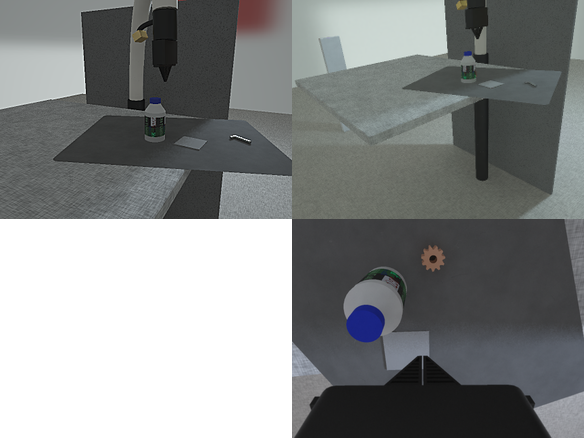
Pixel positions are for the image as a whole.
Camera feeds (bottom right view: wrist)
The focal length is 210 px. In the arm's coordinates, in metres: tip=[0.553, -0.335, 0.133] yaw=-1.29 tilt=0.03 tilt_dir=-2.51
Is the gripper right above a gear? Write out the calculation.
Gear: at (436, 261)
Going straight down, the gripper lands at: (421, 291)
Error right in the picture ≈ 0.019 m
Error up in the picture ≈ 0.043 m
Picture right, in the arm's axes = (cos(yaw), sin(yaw)) = (cos(-1.29), sin(-1.29)) = (0.277, -0.961)
Picture up, in the arm's axes = (-sin(yaw), cos(yaw)) = (0.961, 0.277)
Move = error right × picture right + error up × picture up = 0.019 × (0.277, -0.961) + 0.043 × (0.961, 0.277) = (0.047, -0.006) m
New position = tip + move = (0.553, -0.335) + (0.047, -0.006) = (0.600, -0.341) m
Length of the move = √(0.047² + (-0.006)²) = 0.047 m
Lined up (within 0.02 m)? 0.047 ≥ 0.02, so no
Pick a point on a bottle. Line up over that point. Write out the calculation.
Bottle: at (375, 304)
Going straight down, the gripper lands at: (421, 291)
Error right in the picture ≈ -0.041 m
Error up in the picture ≈ 0.018 m, ignoring height (the point only appears below the landing spot because of the viewpoint)
Picture right, in the arm's axes = (cos(yaw), sin(yaw)) = (cos(-1.29), sin(-1.29)) = (0.277, -0.961)
Picture up, in the arm's axes = (-sin(yaw), cos(yaw)) = (0.961, 0.277)
Move = error right × picture right + error up × picture up = -0.041 × (0.277, -0.961) + 0.018 × (0.961, 0.277) = (0.006, 0.044) m
New position = tip + move = (0.553, -0.335) + (0.006, 0.044) = (0.559, -0.291) m
Length of the move = √(0.006² + 0.044²) = 0.044 m
Already lined up (within 0.02 m)? 0.044 ≥ 0.02, so no
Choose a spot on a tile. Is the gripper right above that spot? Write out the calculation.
Tile: at (405, 347)
Going straight down, the gripper lands at: (421, 291)
Error right in the picture ≈ -0.025 m
Error up in the picture ≈ -0.089 m
Picture right, in the arm's axes = (cos(yaw), sin(yaw)) = (cos(-1.29), sin(-1.29)) = (0.277, -0.961)
Picture up, in the arm's axes = (-sin(yaw), cos(yaw)) = (0.961, 0.277)
Move = error right × picture right + error up × picture up = -0.025 × (0.277, -0.961) + (-0.089) × (0.961, 0.277) = (-0.092, -0.001) m
New position = tip + move = (0.553, -0.335) + (-0.092, -0.001) = (0.461, -0.336) m
Length of the move = √((-0.092)² + (-0.001)²) = 0.092 m
Lined up (within 0.02 m)? 0.092 ≥ 0.02, so no
